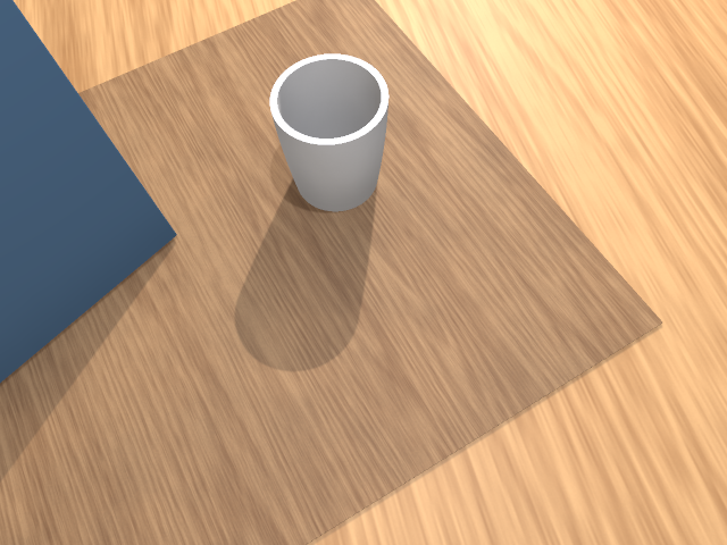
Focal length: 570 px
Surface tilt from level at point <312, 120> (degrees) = 85
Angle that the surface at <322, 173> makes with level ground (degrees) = 86
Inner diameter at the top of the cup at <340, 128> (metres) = 0.044
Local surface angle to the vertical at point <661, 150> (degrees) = 90
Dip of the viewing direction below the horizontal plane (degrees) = 64
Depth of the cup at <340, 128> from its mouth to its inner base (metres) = 0.049
